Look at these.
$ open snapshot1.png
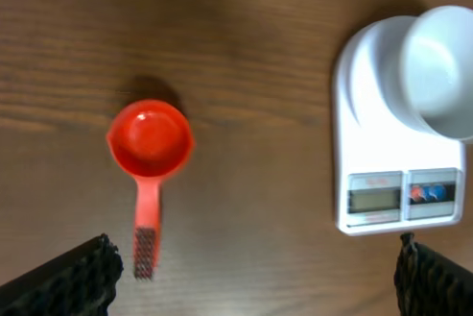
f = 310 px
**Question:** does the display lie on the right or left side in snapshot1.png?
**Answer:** Right.

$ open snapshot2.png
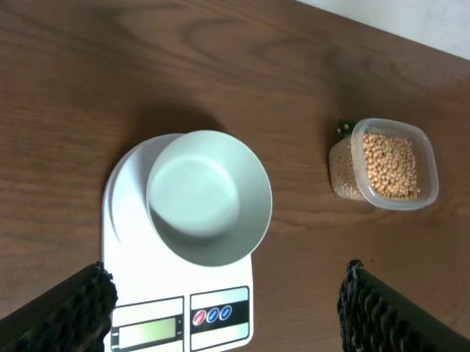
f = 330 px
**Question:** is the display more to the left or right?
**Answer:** Left.

